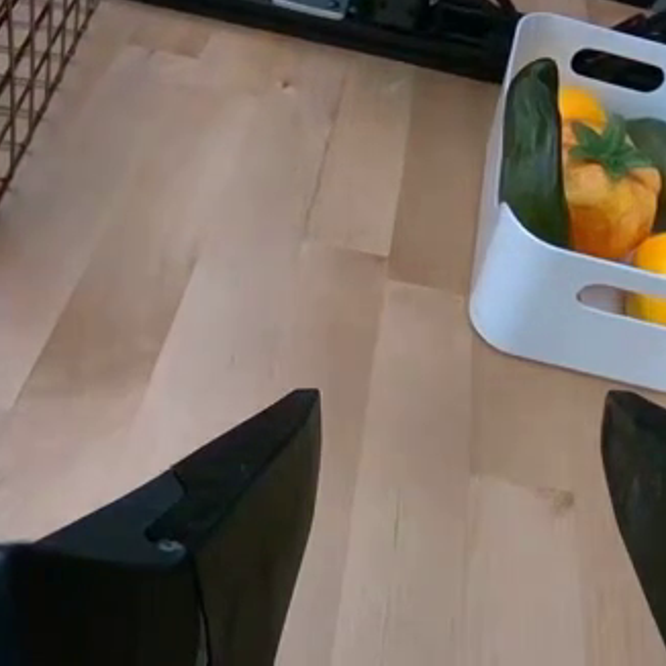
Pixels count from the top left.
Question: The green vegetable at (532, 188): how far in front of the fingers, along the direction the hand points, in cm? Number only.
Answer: 20

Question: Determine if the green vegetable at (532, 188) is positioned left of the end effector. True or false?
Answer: False.

